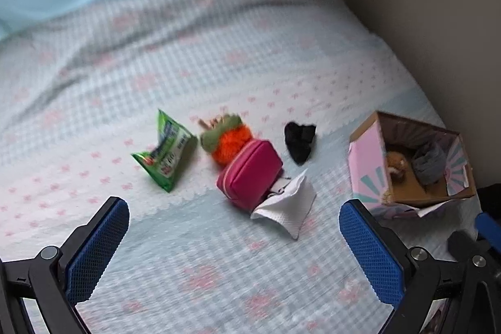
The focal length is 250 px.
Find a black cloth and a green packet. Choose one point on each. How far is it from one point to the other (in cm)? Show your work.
Black cloth: at (300, 140), depth ≈ 43.9 cm
Green packet: at (165, 154), depth ≈ 35.5 cm
Offset across the image ≈ 21.7 cm
Depth offset = 43.9 - 35.5 = 8.4 cm
Straight-line distance = √(offset across the image² + depth offset²) = √(21.7² + 8.4²) = 23.3 cm
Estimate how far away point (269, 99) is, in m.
0.501
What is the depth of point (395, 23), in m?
0.769
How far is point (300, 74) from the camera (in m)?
0.551
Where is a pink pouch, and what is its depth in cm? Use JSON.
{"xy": [251, 174], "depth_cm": 36.0}
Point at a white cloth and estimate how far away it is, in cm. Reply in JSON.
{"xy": [285, 205], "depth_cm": 36.1}
